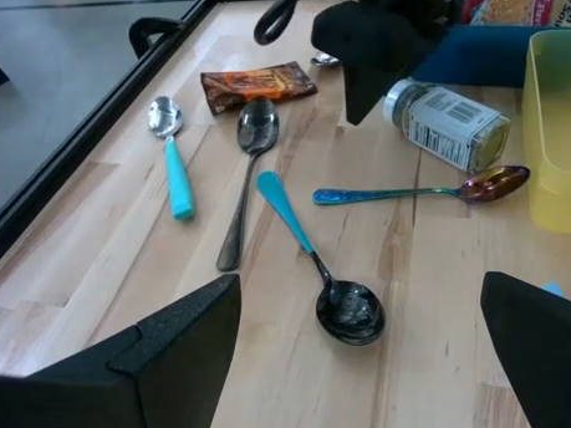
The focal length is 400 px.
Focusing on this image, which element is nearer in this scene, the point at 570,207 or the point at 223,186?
the point at 570,207

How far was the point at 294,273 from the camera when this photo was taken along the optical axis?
308mm

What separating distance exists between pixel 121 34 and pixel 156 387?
3471 mm

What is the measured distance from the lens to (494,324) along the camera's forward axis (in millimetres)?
94

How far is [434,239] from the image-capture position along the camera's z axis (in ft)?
0.98

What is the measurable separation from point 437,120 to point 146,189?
28.1 centimetres

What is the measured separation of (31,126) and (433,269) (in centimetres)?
268.6

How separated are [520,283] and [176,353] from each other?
0.08 meters

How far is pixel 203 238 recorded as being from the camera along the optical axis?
351mm

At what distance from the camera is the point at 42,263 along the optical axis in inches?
14.66

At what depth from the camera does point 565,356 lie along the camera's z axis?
0.07 meters

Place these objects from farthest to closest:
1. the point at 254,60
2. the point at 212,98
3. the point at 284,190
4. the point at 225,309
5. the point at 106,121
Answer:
the point at 254,60
the point at 106,121
the point at 212,98
the point at 284,190
the point at 225,309

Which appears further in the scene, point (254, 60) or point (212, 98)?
point (254, 60)

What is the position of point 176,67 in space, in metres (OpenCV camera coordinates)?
(-0.148, -0.200, 0.569)

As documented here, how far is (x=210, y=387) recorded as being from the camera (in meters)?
0.09

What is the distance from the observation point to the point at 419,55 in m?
0.36

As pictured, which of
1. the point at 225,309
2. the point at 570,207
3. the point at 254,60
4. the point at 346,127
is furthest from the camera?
the point at 254,60

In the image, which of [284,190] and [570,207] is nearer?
[570,207]

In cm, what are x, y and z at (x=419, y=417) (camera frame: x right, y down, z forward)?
(7.8, 11.8, 22.4)

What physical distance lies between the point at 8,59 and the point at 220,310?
3.79m

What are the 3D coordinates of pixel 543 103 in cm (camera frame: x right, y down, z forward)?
(25.3, -10.9, 37.3)

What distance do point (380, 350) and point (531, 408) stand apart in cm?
18.1

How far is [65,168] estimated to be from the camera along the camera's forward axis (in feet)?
1.46
